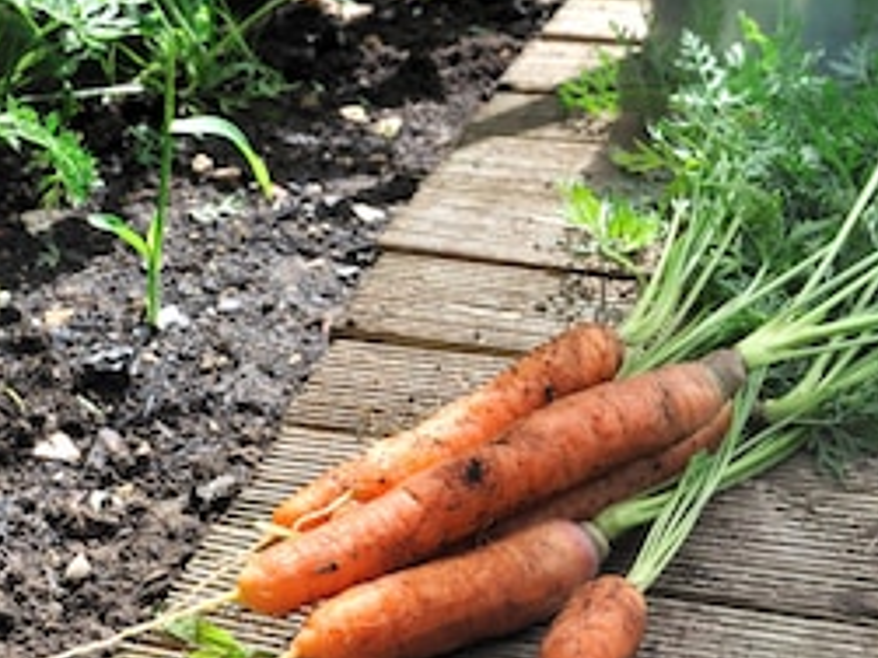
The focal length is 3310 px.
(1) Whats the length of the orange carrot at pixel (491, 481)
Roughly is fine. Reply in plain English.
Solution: Approximately 0.2 m.
